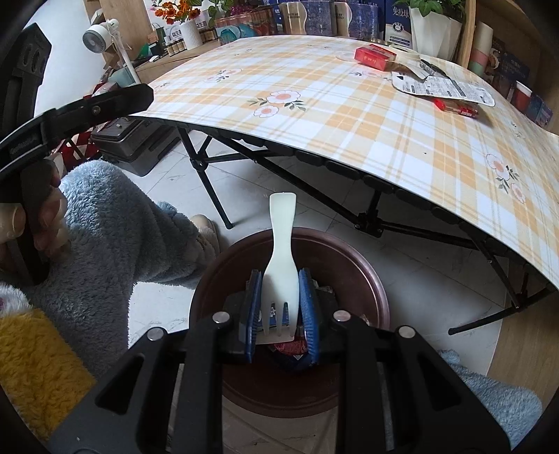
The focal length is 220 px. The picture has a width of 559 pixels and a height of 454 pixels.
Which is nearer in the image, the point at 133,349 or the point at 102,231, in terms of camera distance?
the point at 133,349

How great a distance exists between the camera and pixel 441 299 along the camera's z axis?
0.499m

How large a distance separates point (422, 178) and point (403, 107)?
11.9cm

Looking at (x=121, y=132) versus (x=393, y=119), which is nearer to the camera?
(x=393, y=119)

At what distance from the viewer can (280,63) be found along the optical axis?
305 millimetres

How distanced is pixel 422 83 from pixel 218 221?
0.716 metres

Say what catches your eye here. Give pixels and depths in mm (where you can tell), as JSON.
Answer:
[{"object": "dark red trash bin", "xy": [370, 276], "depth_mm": 258}, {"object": "white plastic fork", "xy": [281, 244]}, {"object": "fan", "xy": [101, 35]}]

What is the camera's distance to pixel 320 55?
1.056 feet

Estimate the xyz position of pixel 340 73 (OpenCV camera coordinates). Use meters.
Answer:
(0.090, -0.225, 0.256)

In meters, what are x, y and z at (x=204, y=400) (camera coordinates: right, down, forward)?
(-0.020, 0.046, 0.039)

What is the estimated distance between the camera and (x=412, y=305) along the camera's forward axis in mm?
513

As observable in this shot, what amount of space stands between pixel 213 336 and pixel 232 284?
278 mm

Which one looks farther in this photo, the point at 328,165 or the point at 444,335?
the point at 444,335

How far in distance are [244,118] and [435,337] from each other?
709mm

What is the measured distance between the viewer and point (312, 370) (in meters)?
0.335

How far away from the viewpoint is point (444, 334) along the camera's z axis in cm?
44.0

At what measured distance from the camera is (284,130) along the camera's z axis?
0.183 metres

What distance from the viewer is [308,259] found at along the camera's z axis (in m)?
0.345
